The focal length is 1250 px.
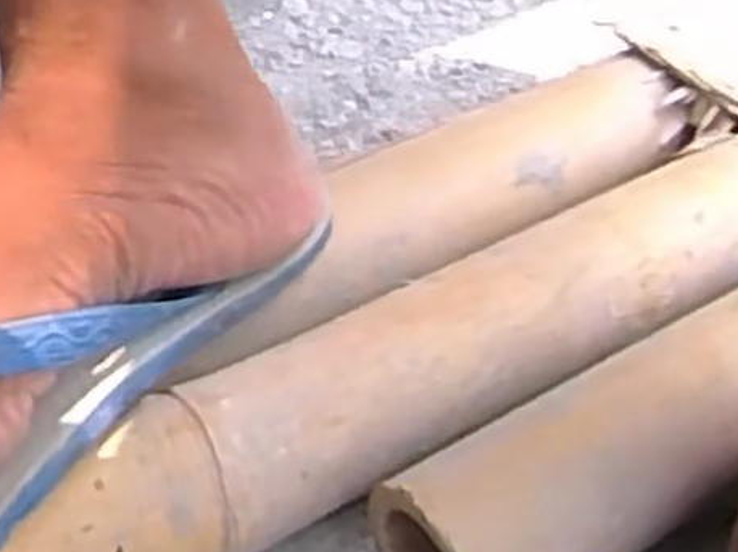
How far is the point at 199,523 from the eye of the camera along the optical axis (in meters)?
0.408

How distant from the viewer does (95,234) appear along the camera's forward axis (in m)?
0.396

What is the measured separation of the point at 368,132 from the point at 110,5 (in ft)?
0.912

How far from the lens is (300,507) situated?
16.77 inches

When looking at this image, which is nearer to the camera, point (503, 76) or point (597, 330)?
point (597, 330)

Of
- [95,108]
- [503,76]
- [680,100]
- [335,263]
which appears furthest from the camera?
[503,76]

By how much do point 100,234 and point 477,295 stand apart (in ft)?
0.467

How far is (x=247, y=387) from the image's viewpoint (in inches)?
17.00

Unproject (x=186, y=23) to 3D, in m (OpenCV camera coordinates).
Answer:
(-0.059, -0.081, 0.402)

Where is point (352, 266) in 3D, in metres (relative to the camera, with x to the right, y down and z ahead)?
(-0.007, -0.004, 0.513)

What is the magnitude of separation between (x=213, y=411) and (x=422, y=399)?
0.072 metres

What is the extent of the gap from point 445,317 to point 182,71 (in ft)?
0.430

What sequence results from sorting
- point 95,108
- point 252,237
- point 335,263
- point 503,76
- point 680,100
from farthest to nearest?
point 503,76, point 680,100, point 335,263, point 252,237, point 95,108

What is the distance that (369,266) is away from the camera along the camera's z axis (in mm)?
512

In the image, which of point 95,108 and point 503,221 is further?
point 503,221

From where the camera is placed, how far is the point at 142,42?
393 mm

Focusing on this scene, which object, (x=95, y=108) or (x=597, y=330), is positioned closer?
(x=95, y=108)

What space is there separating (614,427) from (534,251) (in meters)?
0.087

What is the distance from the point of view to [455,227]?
52.7 centimetres

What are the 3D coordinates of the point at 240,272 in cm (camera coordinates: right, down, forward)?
(-4.5, -0.1, 44.4)

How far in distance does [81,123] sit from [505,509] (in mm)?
178

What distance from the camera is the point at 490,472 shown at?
0.399 m

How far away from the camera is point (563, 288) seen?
0.470 meters
